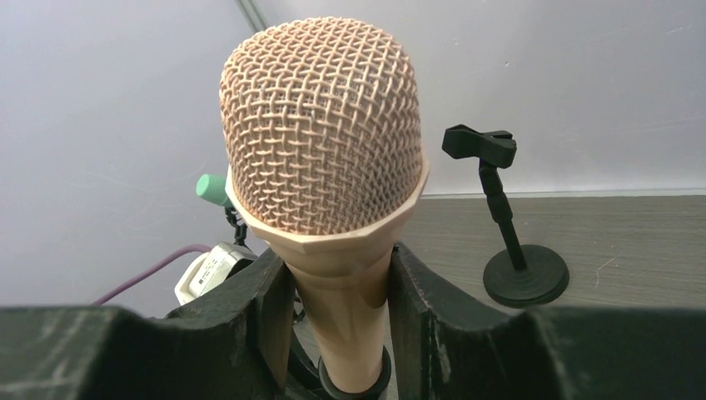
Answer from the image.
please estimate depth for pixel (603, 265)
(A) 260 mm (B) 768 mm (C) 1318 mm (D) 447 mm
D
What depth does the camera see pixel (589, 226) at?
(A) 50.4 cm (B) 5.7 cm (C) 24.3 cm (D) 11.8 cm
A
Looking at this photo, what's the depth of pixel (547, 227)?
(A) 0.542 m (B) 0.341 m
A
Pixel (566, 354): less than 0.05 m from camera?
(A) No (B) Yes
B
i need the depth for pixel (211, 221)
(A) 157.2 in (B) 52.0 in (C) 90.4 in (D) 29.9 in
D
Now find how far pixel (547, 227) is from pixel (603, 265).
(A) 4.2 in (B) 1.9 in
A
